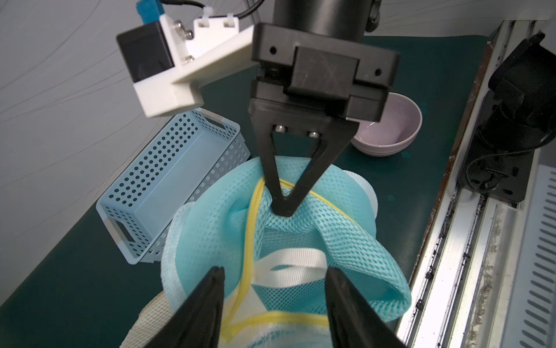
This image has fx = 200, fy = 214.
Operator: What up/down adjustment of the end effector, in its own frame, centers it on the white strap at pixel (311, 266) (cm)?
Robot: 2.4 centimeters down
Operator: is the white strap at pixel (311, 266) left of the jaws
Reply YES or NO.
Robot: NO
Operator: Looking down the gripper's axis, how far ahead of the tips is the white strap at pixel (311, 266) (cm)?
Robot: 2.5 centimeters
